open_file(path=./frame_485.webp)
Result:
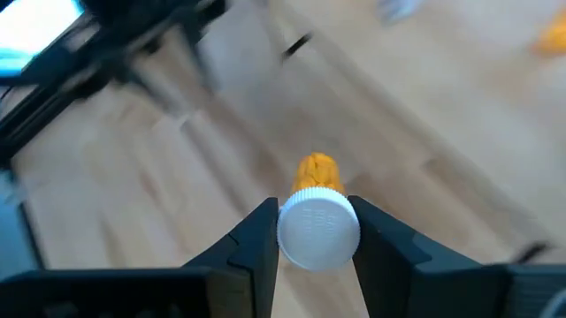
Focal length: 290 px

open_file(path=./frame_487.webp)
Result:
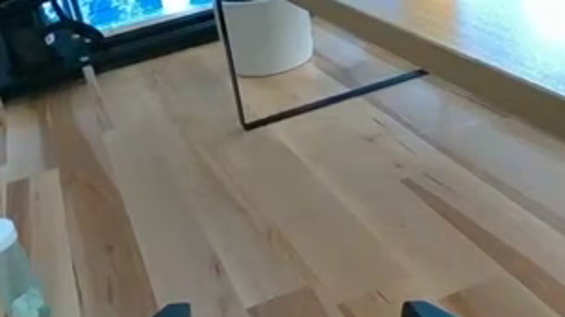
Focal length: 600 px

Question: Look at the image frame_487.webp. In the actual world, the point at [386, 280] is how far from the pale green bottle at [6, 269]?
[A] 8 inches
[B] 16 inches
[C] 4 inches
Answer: [A] 8 inches

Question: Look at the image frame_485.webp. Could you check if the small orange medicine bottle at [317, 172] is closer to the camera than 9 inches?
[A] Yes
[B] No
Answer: [A] Yes

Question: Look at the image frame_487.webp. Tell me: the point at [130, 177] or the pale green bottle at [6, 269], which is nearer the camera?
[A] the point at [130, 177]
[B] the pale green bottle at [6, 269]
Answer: [B] the pale green bottle at [6, 269]

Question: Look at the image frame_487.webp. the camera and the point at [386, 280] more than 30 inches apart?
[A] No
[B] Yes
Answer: [A] No

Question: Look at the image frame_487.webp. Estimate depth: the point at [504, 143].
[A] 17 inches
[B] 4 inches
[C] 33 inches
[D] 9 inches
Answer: [A] 17 inches

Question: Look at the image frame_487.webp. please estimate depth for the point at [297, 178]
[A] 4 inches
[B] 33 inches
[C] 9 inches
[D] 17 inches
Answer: [D] 17 inches

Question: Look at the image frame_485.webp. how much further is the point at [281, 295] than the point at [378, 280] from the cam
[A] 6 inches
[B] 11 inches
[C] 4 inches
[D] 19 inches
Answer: [B] 11 inches

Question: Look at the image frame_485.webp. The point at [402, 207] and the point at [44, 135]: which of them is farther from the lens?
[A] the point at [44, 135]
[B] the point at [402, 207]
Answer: [A] the point at [44, 135]

